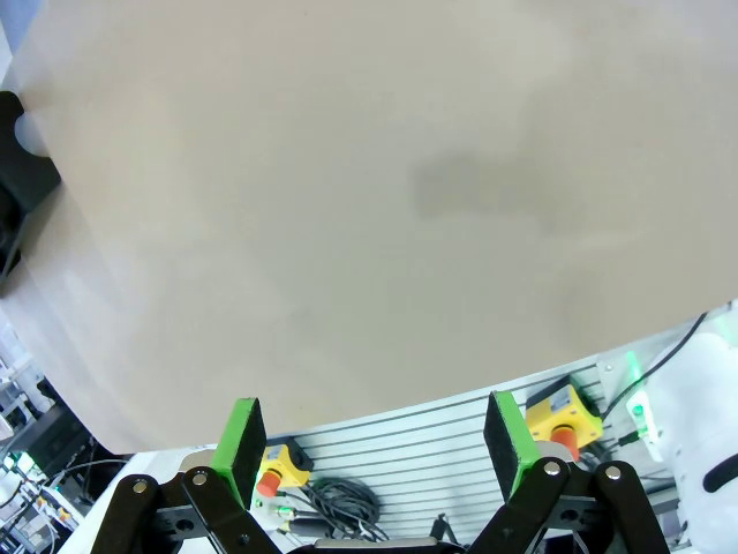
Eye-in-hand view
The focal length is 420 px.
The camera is 29 centimetres above the tabletop.
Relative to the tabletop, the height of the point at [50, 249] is 0 centimetres.
